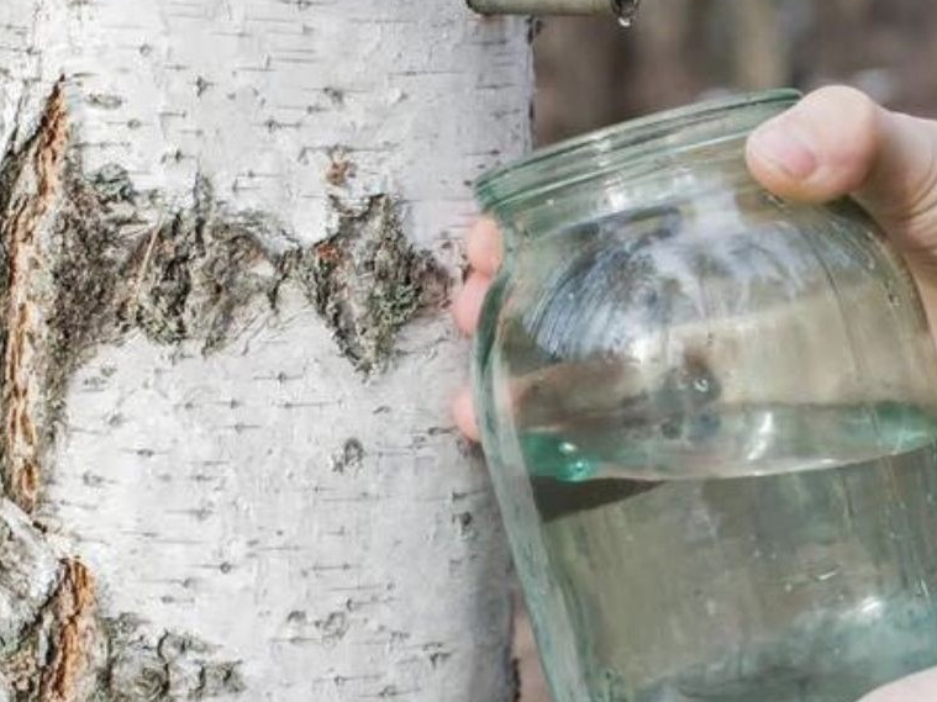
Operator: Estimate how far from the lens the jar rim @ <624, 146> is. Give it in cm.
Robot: 77.6 cm
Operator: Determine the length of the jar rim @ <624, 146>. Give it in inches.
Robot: 3.6 in
